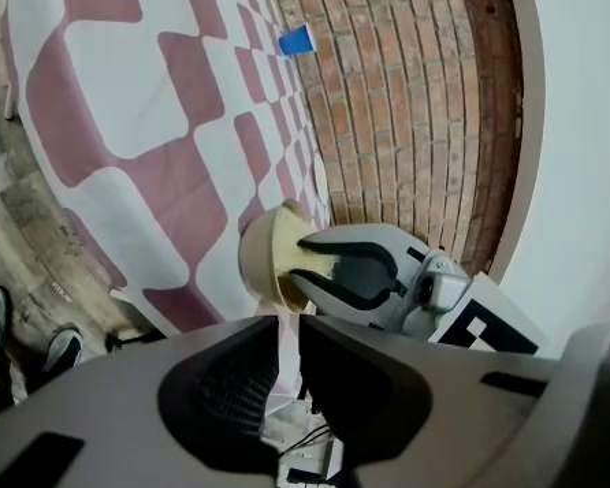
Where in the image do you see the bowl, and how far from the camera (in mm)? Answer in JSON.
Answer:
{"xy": [259, 257], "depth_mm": 182}

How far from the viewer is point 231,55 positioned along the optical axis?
0.18 meters

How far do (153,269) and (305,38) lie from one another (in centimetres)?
55.1

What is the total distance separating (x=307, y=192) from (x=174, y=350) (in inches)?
17.45

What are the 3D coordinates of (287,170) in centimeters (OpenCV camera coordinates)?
(-3.0, -13.3, 35.6)

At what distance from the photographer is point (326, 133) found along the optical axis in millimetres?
609

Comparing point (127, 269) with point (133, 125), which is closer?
point (133, 125)

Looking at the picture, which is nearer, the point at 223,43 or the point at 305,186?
the point at 223,43

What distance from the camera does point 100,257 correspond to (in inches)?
4.95

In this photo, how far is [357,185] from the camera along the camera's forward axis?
71.4 centimetres

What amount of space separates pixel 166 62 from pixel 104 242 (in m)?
0.15

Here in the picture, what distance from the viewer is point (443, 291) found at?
0.396 ft

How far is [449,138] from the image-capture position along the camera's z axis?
1.810ft

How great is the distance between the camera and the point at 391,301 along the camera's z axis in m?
0.16

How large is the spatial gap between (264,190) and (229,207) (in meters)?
0.09

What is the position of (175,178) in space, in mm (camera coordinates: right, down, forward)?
(-91, -45, 125)

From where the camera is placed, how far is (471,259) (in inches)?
33.35

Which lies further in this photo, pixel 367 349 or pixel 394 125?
pixel 394 125
